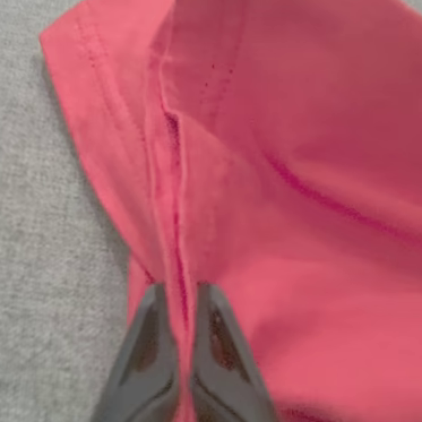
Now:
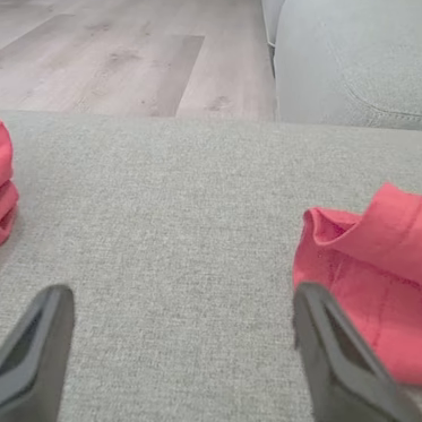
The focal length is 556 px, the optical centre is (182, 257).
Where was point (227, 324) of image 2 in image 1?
out of view
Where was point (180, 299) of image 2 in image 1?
out of view
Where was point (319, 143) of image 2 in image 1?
out of view
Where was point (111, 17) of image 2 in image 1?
out of view
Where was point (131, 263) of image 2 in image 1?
out of view
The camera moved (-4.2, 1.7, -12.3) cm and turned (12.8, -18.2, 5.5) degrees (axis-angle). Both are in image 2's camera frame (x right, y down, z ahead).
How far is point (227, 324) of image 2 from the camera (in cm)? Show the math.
Match in image 1: out of view, so can't triangulate
Depth ≈ 21.8 cm
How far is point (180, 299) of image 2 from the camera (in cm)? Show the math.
Match in image 1: out of view, so can't triangulate
Depth ≈ 23.0 cm
